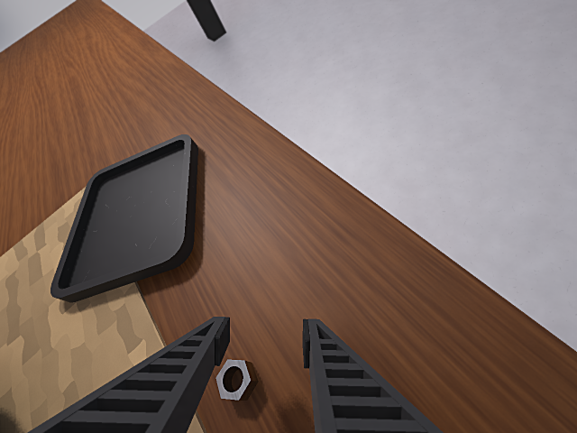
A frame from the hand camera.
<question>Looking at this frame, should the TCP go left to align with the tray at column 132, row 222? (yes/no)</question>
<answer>Yes</answer>
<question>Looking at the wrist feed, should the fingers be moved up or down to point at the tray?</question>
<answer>Up</answer>
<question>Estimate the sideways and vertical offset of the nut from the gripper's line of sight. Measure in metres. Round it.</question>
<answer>0.02 meters to the left; 0.03 meters down</answer>
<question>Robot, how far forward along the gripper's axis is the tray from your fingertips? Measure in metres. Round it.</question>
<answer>0.10 meters</answer>
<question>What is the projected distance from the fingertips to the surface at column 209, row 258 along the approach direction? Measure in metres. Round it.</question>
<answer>0.06 meters</answer>
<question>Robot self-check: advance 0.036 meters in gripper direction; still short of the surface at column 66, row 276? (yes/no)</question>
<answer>Yes</answer>
